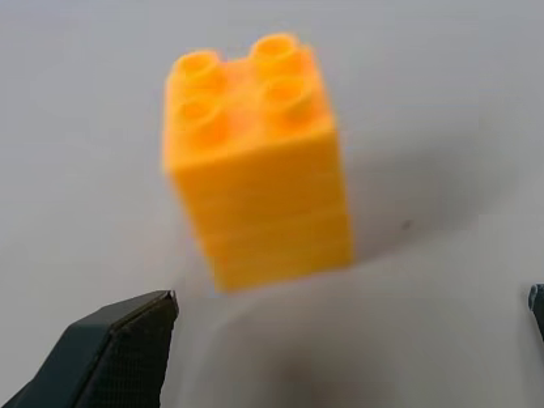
Query: Would you mind estimating how wide the orange-yellow cube at (251, 153) is? I need it in cm. Roughly is fine.
Result: 3cm
Query: I'd like the real length of the orange-yellow cube at (251, 153), please. I need it in cm. Roughly is fine.
Result: 5cm
